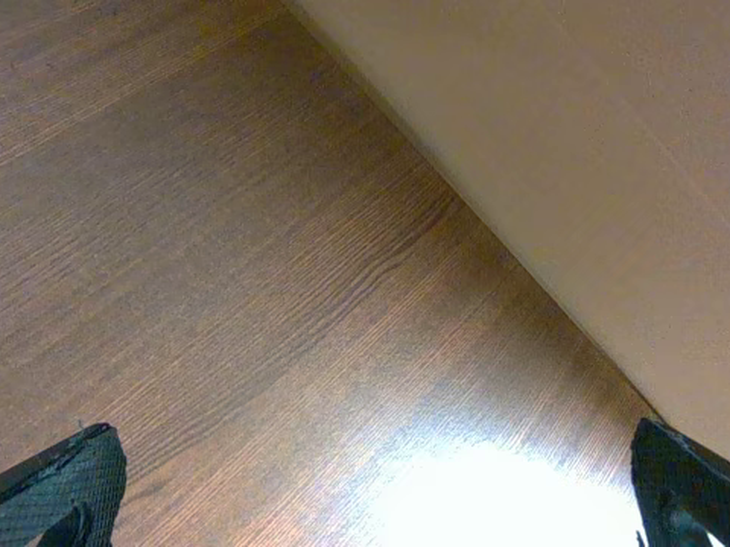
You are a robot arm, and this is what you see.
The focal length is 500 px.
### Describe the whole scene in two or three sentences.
A brown wood-grain surface fills most of the view, with a plain tan panel or surface running diagonally across the upper right. A bright white glare shows near the bottom, and dark, textured gripper fingers poke in at the lower left and lower right corners. No loose small objects are visible on the wood-grain surface.

### Point (78, 300) or point (250, 114): which one is nearer the camera?
Point (78, 300)

### Compute the depth of the point seen at (637, 183) in camera coordinates. Roughly is fine. Write numbers in words.
Three hundred eighty-three millimetres

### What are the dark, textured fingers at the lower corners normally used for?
They are used to grip and hold objects.

### From where this photo was taken, how far away is point (665, 84)? Roughly is fine. Write numbers in words.
Three hundred twenty-seven millimetres

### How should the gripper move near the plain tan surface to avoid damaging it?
Slowly, without scraping or pushing hard.

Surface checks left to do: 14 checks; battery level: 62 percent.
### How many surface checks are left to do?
14 checks

